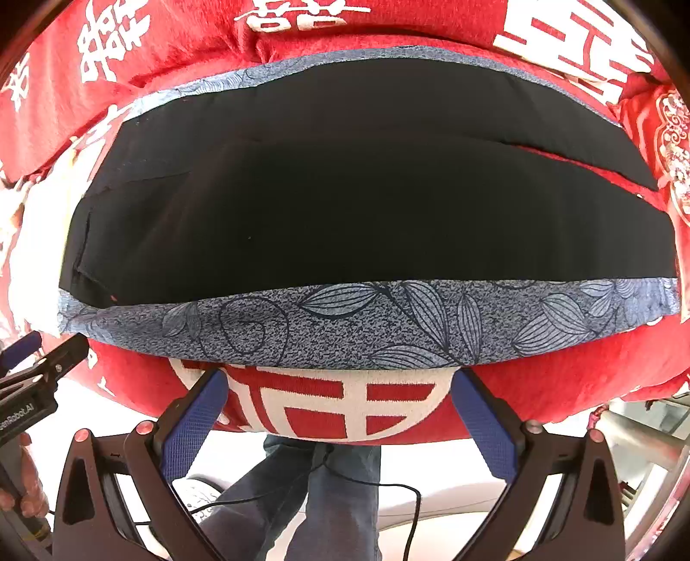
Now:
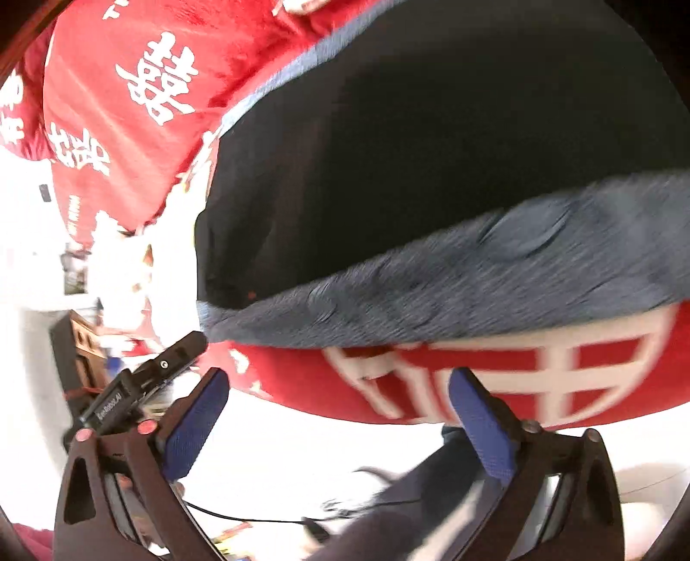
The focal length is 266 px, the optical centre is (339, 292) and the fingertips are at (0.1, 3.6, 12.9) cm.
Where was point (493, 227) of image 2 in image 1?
[316, 293]
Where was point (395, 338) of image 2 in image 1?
[229, 359]
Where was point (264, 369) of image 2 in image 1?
[111, 367]
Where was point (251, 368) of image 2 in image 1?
[99, 365]
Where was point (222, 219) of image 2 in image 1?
[103, 213]
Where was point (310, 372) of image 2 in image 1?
[153, 376]
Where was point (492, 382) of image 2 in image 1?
[302, 401]
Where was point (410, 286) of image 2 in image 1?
[246, 322]
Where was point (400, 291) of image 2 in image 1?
[238, 323]
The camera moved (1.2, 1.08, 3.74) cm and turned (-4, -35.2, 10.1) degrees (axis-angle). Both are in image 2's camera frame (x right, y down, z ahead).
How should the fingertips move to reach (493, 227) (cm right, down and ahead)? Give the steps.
Same point in image 1: (316, 293)
Lens distortion: too large to triangulate
Depth: about 9.5 cm
Right of the camera: about 6.4 cm
Down from the camera: about -2.7 cm
From the fingertips = (right, down, depth) - fingertips = (6.4, -2.7, 9.5) - (0.1, 3.6, 12.9) = (6.3, -6.3, -3.4) cm
Between the fingers? no
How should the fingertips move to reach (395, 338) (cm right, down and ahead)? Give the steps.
Same point in image 1: (229, 359)
Lens distortion: too large to triangulate
Depth: about 13.8 cm
Right of the camera = (x - centre x) * depth / focal length = (395 - 339) * 13.8 / 266 = 2.9 cm
Down from the camera = (y - centre y) * depth / focal length = (338 - 292) * 13.8 / 266 = 2.4 cm
From the fingertips = (right, down, depth) - fingertips = (2.9, 2.4, 13.8) - (0.1, 3.6, 12.9) = (2.8, -1.2, 0.9) cm
Between the fingers? maybe
